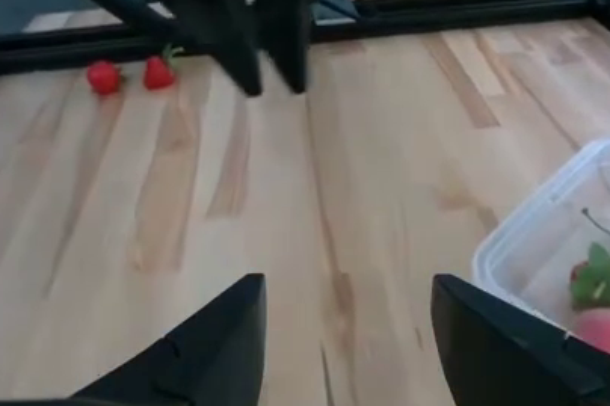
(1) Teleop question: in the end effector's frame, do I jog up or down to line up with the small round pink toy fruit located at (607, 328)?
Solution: down
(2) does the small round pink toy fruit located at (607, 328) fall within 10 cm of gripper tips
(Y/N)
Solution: N
